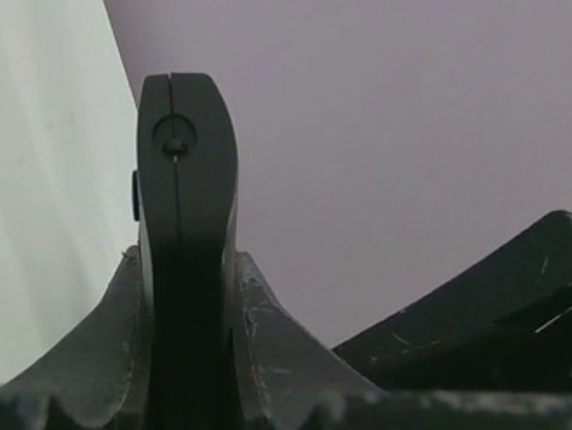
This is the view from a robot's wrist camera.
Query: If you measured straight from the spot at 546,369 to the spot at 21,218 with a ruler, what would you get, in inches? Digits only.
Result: 13.9
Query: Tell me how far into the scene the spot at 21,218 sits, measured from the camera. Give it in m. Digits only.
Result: 0.452
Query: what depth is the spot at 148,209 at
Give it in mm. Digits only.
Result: 87
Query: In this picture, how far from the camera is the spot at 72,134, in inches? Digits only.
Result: 21.8
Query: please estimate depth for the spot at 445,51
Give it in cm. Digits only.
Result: 75.1
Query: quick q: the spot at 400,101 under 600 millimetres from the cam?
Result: no
